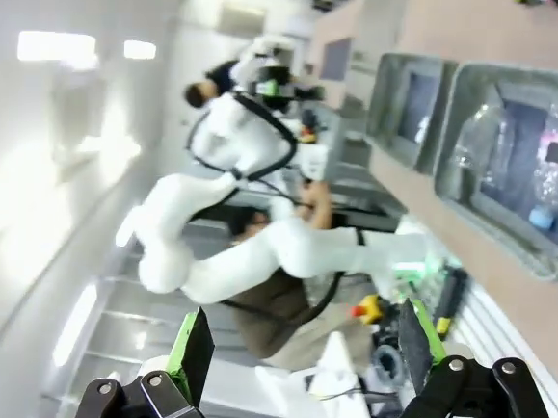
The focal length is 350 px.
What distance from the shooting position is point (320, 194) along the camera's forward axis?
1.870 metres

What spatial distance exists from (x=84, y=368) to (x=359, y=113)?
332.6 cm

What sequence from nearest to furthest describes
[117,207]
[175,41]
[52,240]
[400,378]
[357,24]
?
[400,378] < [357,24] < [52,240] < [117,207] < [175,41]

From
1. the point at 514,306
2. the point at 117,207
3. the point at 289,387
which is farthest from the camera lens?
the point at 117,207

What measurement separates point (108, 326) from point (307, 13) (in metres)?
5.844

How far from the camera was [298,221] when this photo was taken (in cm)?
85.1

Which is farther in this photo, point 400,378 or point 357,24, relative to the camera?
point 357,24

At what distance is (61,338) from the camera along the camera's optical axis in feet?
8.320

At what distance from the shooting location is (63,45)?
2.102 meters

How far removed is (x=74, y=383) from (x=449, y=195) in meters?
3.404

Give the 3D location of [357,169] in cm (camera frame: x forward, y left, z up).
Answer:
(219.0, -49.2, 25.5)

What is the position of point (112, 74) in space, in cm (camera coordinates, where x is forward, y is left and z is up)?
(325.9, 175.6, 142.9)

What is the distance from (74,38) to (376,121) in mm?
2604

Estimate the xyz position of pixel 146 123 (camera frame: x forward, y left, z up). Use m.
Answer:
(4.963, 1.981, 1.291)

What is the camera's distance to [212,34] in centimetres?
553.0

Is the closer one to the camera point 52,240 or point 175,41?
point 52,240

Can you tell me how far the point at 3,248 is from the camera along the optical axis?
5.565ft

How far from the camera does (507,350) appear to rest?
53.0 cm

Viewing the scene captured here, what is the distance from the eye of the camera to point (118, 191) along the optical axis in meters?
4.026

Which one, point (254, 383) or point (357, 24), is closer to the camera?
point (254, 383)

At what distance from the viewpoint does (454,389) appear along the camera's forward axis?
0.082 meters

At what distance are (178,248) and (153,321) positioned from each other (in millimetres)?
3375

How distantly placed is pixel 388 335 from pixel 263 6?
606.3cm
